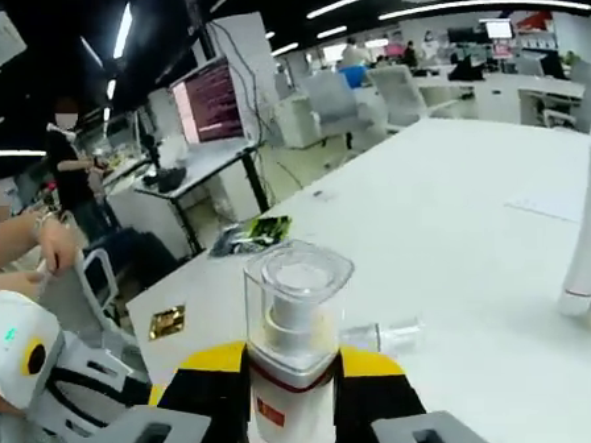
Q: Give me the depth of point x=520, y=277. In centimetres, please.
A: 26.2cm.
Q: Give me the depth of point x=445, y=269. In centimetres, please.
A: 32.4cm.
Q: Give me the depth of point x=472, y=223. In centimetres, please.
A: 38.2cm.
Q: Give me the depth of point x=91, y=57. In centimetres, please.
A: 104.3cm.
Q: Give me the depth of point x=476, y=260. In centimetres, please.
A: 31.7cm.
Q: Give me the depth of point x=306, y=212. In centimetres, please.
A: 56.3cm.
